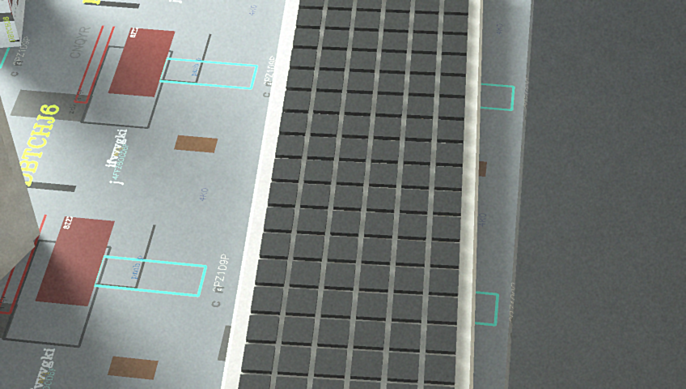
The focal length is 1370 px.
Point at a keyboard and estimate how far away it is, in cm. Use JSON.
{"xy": [365, 202], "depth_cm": 79.1}
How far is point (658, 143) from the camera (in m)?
1.854
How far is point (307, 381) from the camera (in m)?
0.708
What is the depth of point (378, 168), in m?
0.804
